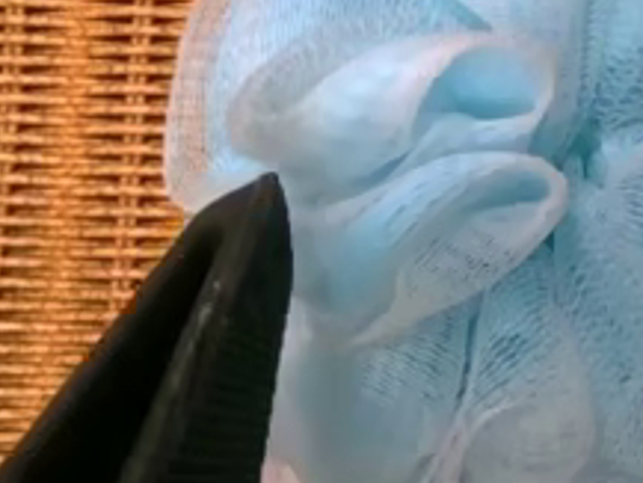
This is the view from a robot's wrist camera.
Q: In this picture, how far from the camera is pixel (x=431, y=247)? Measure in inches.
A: 5.4 in
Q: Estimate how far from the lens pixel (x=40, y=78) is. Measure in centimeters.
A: 25.2 cm
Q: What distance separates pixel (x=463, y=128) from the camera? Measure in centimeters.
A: 13.8 cm
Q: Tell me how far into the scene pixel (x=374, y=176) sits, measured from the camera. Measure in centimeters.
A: 14.0 cm
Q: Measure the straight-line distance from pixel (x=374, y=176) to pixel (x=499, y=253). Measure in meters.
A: 0.021 m
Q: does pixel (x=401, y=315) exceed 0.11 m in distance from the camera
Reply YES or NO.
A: YES
